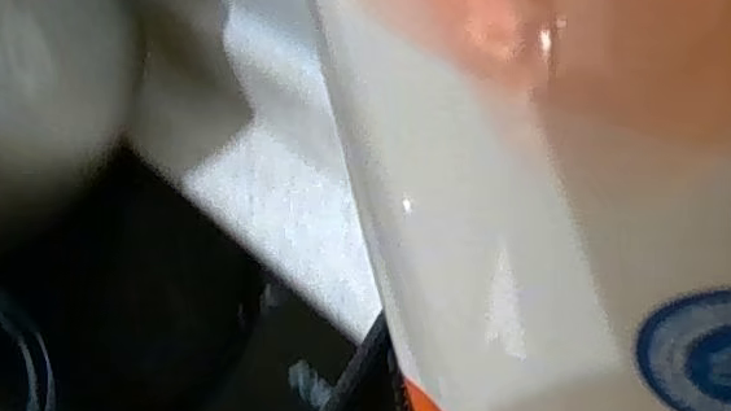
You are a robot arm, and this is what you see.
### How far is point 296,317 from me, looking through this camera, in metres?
0.33 metres.

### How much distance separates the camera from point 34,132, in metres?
0.37 metres.

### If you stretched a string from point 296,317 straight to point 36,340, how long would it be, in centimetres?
10 centimetres.

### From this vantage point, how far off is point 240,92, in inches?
17 inches.

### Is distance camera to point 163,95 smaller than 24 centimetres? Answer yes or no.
No.

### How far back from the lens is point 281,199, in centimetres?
39 centimetres.

